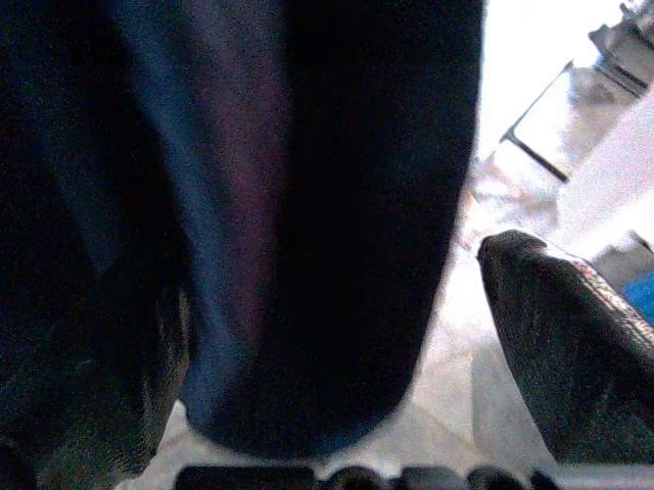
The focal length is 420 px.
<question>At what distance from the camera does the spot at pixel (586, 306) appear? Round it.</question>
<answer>Approximately 6 centimeters.</answer>
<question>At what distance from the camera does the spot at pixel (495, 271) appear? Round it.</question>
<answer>Approximately 9 centimeters.</answer>
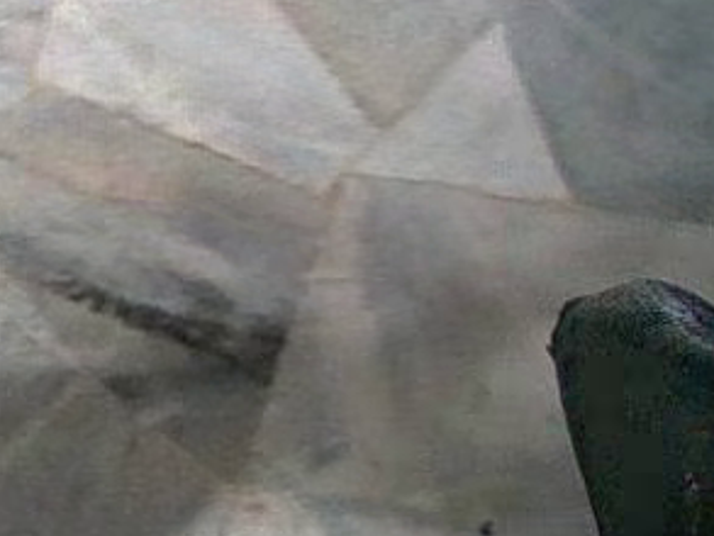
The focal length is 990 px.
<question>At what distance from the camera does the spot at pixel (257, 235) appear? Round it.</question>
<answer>Approximately 78 centimeters.</answer>
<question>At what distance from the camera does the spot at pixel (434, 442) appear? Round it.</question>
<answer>Approximately 74 centimeters.</answer>
